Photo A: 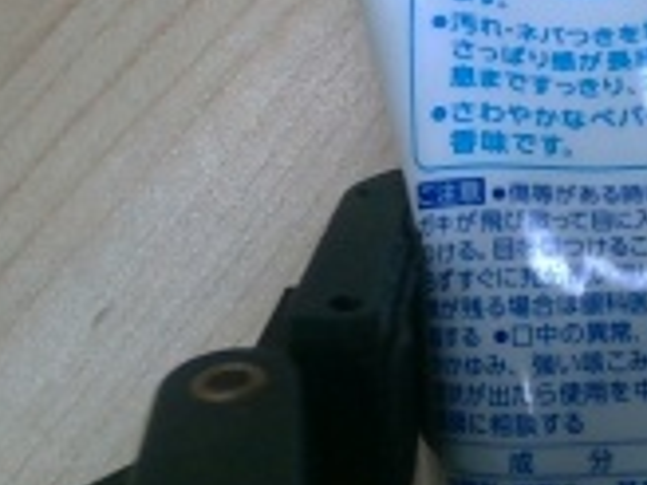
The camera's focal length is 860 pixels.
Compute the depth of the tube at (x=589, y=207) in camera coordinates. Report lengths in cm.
around 7.1 centimetres
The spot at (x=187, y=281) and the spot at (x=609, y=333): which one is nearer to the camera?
the spot at (x=609, y=333)
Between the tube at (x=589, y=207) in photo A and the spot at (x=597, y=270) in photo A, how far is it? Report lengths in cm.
around 0.6 centimetres
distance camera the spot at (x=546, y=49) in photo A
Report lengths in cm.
around 8.4 centimetres
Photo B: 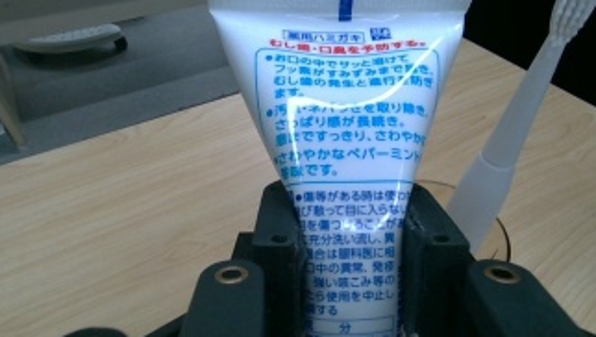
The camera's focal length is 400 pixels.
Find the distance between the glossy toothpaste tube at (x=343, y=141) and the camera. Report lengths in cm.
around 8.4 centimetres
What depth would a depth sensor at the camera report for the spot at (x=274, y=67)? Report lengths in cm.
around 8.8 centimetres
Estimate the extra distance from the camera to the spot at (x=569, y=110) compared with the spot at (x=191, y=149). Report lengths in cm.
around 7.2 centimetres
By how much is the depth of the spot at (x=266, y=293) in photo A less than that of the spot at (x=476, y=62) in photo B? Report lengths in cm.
44.5 centimetres
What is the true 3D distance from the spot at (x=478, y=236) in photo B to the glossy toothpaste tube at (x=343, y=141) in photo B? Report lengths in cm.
around 14.1 centimetres
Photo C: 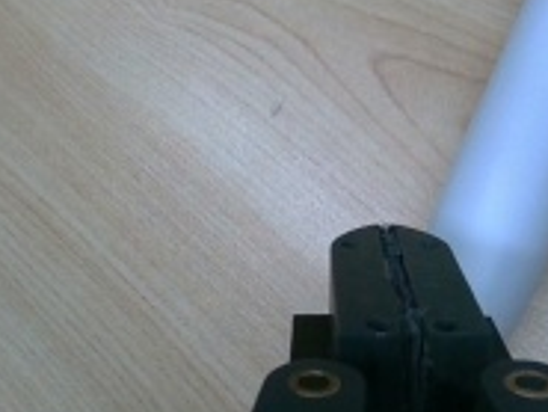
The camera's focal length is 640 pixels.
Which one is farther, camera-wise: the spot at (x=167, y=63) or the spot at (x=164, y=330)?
the spot at (x=167, y=63)
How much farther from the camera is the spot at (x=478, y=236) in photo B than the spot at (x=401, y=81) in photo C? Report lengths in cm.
4.2 centimetres
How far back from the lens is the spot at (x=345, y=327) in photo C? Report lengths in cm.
around 7.7 centimetres
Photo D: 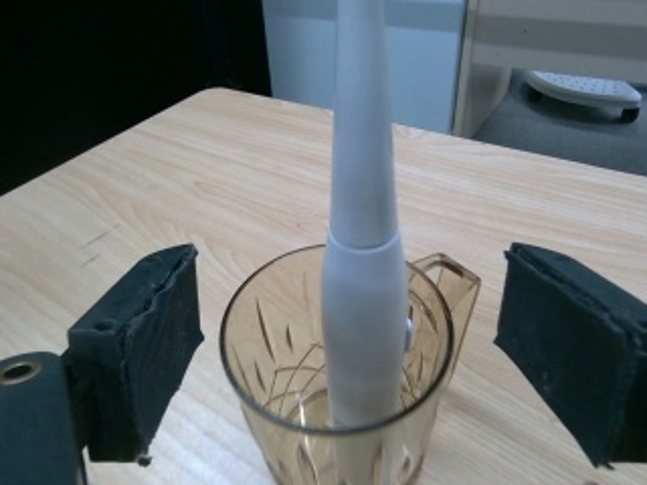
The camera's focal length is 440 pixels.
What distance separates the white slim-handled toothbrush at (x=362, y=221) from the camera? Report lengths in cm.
around 9.9 centimetres
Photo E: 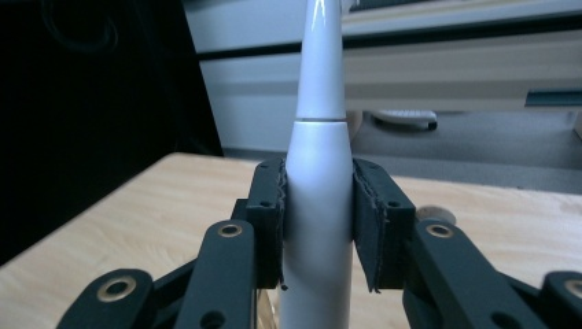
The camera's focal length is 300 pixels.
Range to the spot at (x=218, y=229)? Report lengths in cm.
around 7.2 centimetres
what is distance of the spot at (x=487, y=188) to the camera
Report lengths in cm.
around 40.2 centimetres
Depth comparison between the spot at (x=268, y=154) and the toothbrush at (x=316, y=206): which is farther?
the spot at (x=268, y=154)
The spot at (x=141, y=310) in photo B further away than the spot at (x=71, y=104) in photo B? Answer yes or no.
no
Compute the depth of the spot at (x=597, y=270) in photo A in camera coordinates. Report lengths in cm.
around 7.0 centimetres
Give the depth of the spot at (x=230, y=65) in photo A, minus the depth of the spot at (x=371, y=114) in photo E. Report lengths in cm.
-190.4 centimetres
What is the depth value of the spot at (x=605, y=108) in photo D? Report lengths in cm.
around 160.4 centimetres
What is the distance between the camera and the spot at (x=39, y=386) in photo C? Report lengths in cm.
around 14.3 centimetres
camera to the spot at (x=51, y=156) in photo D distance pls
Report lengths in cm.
around 117.1 centimetres
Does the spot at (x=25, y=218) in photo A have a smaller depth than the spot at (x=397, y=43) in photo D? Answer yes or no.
yes
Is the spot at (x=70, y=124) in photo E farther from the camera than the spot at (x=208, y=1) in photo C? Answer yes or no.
yes
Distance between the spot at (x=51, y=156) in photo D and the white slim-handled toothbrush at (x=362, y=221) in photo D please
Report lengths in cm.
around 132.8 centimetres
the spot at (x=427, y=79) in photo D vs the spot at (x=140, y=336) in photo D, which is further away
the spot at (x=427, y=79) in photo D
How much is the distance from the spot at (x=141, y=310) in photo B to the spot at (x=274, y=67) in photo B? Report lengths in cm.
around 25.2 centimetres
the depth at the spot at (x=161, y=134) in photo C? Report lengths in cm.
around 16.2 centimetres
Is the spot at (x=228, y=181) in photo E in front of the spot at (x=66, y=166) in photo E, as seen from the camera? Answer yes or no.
yes
